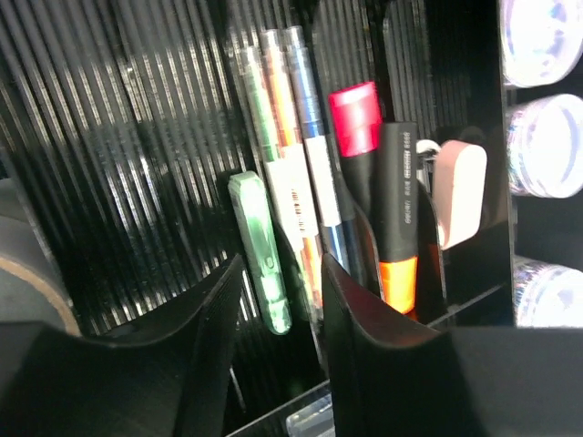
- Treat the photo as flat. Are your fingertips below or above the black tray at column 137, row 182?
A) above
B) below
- B
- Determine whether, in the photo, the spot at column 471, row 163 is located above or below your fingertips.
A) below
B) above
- B
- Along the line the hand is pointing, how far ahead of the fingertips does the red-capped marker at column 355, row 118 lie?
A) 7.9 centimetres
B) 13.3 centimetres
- A
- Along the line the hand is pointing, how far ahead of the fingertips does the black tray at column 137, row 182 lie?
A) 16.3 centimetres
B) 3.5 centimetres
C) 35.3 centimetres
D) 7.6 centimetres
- B
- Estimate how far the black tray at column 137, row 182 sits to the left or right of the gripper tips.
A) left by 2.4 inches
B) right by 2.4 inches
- A
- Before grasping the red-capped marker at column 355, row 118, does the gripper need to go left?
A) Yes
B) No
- B
